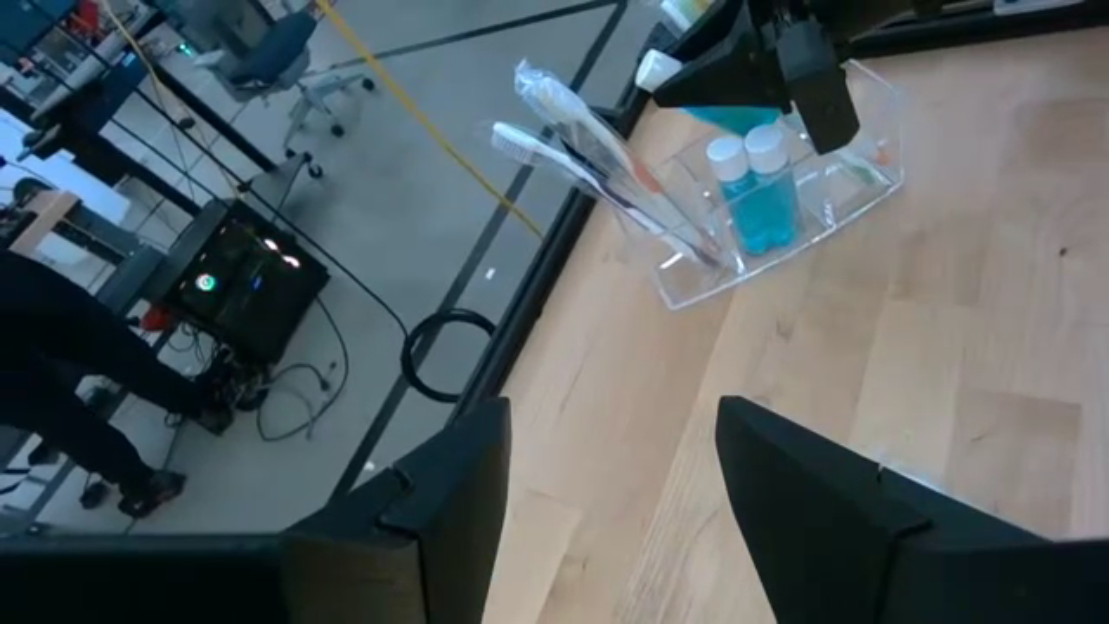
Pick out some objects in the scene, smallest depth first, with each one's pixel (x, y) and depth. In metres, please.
1. small blue bottle: [726, 156]; 0.345 m
2. wrapped toothbrush: [600, 149]; 0.349 m
3. wrapped toothbrush: [518, 144]; 0.356 m
4. small blue bottle: [775, 196]; 0.363 m
5. clear plastic organizer: [699, 252]; 0.398 m
6. office chair: [279, 61]; 3.070 m

